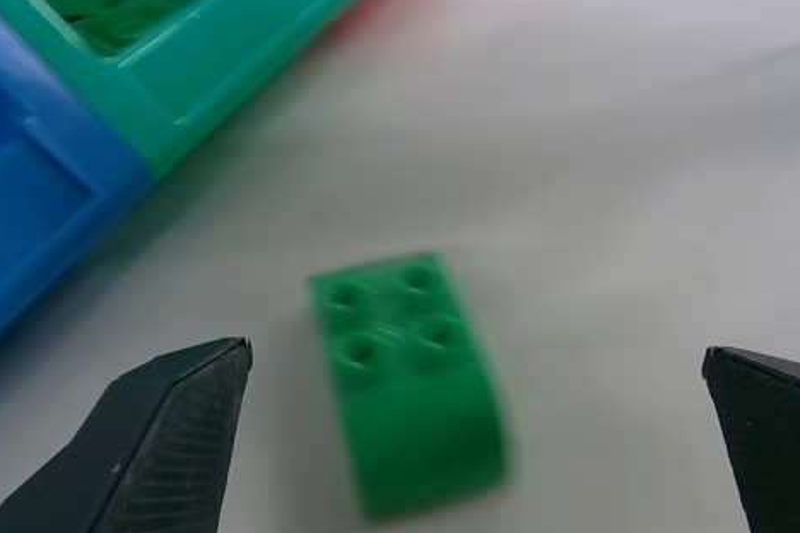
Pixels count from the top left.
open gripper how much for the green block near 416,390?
3 centimetres
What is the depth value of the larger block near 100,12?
25 centimetres
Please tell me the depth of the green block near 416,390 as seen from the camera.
13 centimetres
